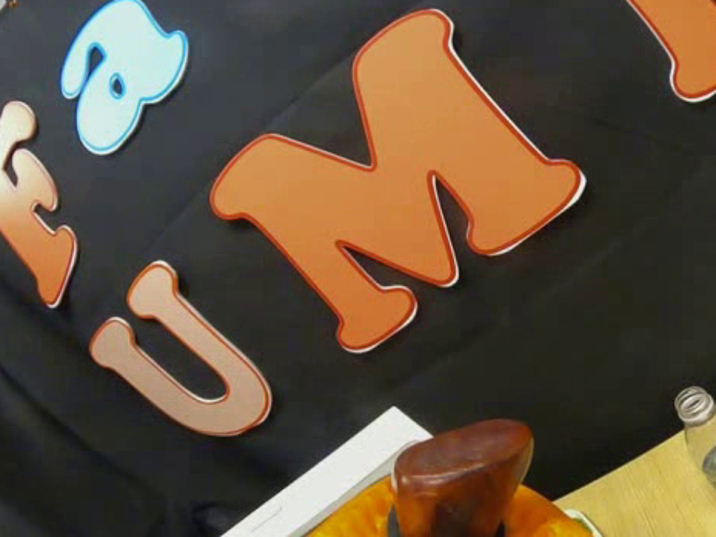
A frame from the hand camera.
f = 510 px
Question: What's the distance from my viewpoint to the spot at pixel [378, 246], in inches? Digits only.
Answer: 21.8

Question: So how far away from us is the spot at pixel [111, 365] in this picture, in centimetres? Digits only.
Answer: 75.1

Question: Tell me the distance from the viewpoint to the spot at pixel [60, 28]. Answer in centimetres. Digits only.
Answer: 58.3

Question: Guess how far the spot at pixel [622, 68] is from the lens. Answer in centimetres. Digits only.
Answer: 43.8

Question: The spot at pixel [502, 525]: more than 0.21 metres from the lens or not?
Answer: no

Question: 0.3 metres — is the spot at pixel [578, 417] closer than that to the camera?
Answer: no

